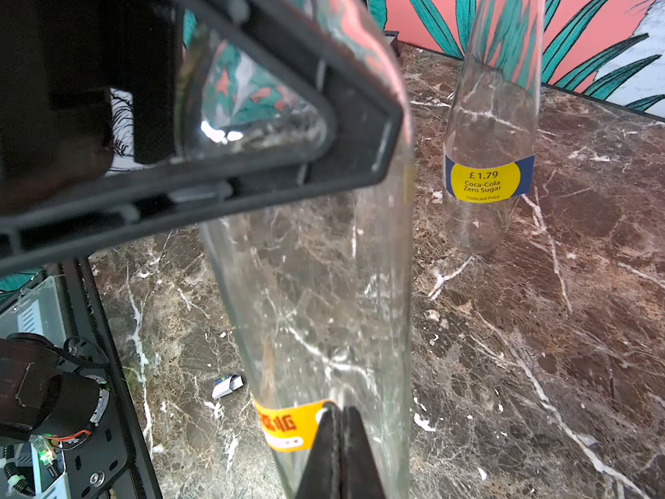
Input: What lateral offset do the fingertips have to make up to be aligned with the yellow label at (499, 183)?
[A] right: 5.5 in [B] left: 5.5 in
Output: A
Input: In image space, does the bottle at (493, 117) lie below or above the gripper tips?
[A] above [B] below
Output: A
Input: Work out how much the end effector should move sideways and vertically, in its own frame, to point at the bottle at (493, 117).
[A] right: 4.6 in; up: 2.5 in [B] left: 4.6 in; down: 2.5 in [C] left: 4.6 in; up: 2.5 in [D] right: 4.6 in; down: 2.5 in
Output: A
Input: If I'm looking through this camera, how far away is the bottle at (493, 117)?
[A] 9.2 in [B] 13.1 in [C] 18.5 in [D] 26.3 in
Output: A
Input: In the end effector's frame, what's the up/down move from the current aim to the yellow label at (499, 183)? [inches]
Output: up: 0.5 in
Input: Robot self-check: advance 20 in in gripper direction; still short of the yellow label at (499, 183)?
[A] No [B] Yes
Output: A
